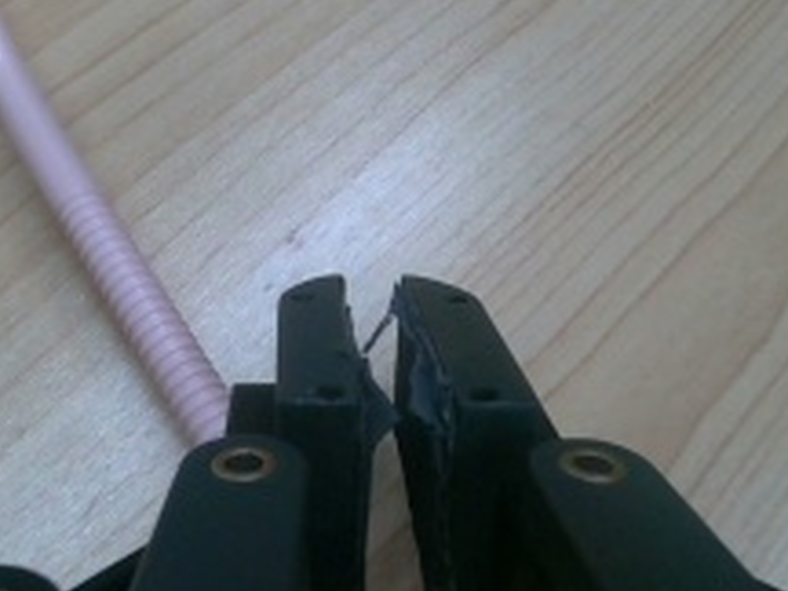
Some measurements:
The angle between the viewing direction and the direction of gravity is 27 degrees.
